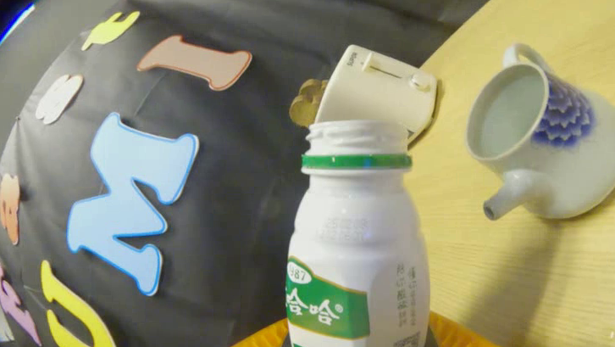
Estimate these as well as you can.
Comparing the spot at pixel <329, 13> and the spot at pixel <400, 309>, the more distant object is the spot at pixel <329, 13>.
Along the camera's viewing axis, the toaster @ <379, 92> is 35.6cm out.
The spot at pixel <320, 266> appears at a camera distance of 8.0cm.
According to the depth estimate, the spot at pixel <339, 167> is 8.3cm from the camera.
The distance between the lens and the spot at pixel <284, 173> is 52.3cm.
